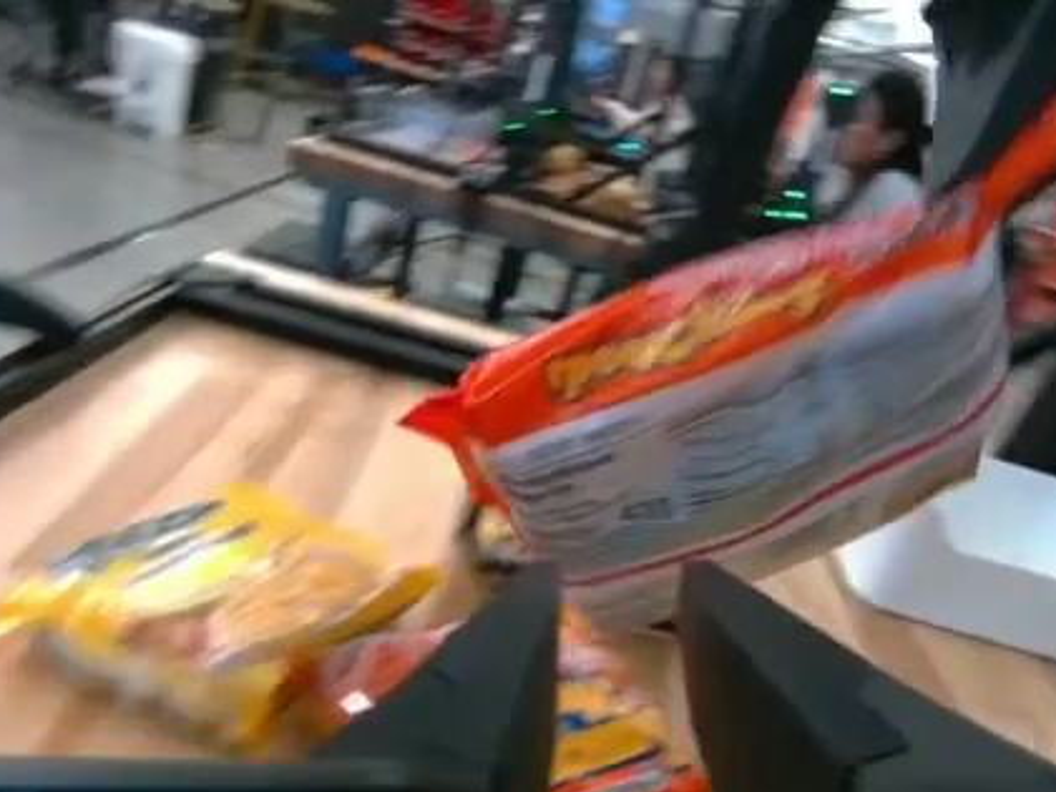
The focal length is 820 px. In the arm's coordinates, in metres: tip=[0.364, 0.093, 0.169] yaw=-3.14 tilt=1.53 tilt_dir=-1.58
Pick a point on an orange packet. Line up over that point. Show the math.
Orange packet: pixel (755, 401)
Spot straight below the gripper: below the image
Error right in the image ≈ 0.025 m
Error up in the image ≈ 0.058 m
Image right, in the arm's axes = (cos(yaw), sin(yaw)) = (cos(-3.14), sin(-3.14)) = (-1.000, -0.002)
Image up, in the arm's axes = (-sin(yaw), cos(yaw)) = (0.002, -1.000)
Move = error right × image right + error up × image up = 0.025 × (-1.000, -0.002) + 0.058 × (0.002, -1.000) = (-0.025, -0.058) m
Target = tip + move = (0.364, 0.093) + (-0.025, -0.058) = (0.339, 0.035) m
Distance to move = √((-0.025)² + (-0.058)²) = 0.063 m
Already lined up (within 0.02 m)? 0.063 ≥ 0.02, so no
